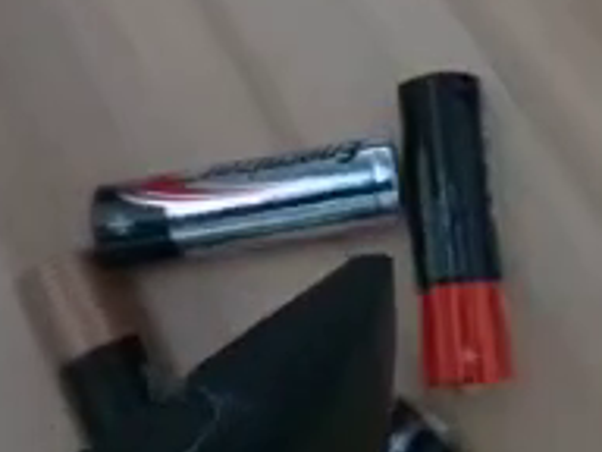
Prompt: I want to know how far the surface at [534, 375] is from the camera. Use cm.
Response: 16.0

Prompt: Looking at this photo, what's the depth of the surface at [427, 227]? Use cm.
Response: 15.8

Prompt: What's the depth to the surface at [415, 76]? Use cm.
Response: 17.0

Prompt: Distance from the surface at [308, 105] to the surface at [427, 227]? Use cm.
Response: 3.2

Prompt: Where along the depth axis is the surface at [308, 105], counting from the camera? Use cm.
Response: 17.4

